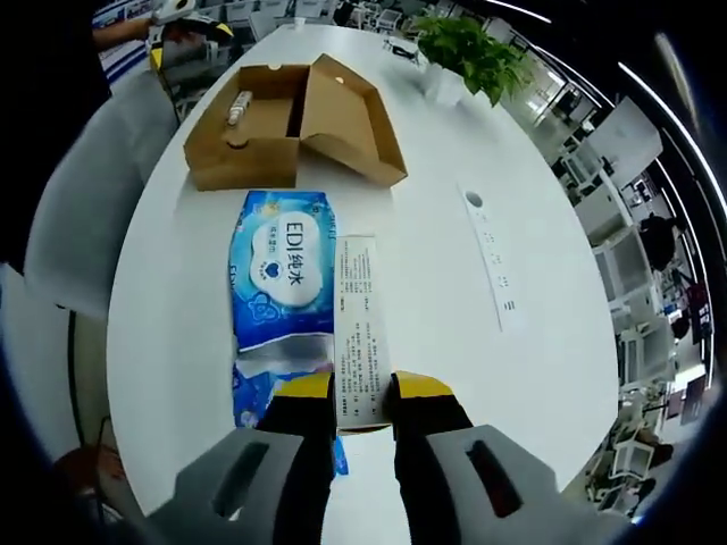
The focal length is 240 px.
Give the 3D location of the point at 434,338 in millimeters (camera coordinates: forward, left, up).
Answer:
(283, -88, -87)

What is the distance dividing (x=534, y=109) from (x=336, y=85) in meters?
5.603

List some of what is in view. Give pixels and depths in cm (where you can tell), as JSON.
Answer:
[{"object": "white strip", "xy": [491, 261], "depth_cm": 36.1}, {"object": "long white printed carton", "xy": [361, 324], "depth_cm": 12.3}, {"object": "shoe box", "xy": [290, 125], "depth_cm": 37.5}, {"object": "blue soft pack", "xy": [278, 278], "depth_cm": 22.6}, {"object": "grey chair", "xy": [85, 239]}]

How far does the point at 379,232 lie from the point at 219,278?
217 mm

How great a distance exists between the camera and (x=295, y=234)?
0.252 metres

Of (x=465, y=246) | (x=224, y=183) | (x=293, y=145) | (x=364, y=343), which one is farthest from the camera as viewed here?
(x=465, y=246)

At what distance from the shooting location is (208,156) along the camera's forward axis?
0.228 metres

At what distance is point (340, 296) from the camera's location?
13.2 centimetres

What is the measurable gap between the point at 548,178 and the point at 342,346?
2.955ft

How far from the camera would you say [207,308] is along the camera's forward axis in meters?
0.229

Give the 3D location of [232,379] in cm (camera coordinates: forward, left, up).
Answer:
(20.7, 14.0, -11.7)

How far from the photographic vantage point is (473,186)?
1.425ft

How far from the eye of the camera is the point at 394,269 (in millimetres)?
308

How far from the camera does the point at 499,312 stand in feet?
1.065

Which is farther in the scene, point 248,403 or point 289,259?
point 289,259

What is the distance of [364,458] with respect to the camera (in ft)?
0.673

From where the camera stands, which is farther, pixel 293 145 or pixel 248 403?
pixel 293 145

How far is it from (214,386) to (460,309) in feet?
1.058
